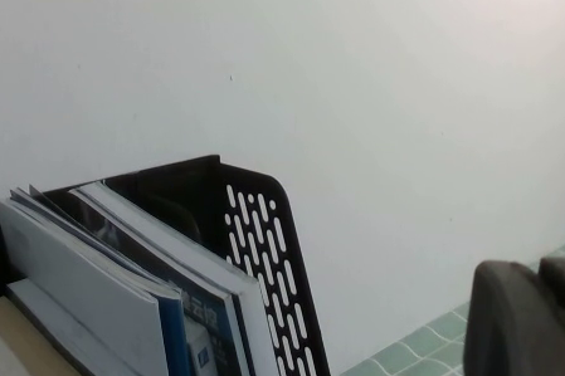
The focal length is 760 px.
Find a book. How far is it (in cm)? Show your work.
Pixel: (103, 370)
Edges: (70, 361), (95, 337)
Size in pixels = √((95 - 70)² + (361 - 337)²) = 35 px
Actual size ≈ 1.7 cm
Depth = focal length × actual size / size in pixels = 760 × 1.7 / 35 = 36.9 cm
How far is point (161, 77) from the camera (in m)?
0.548
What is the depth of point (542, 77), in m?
0.840
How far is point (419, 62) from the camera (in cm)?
71.5
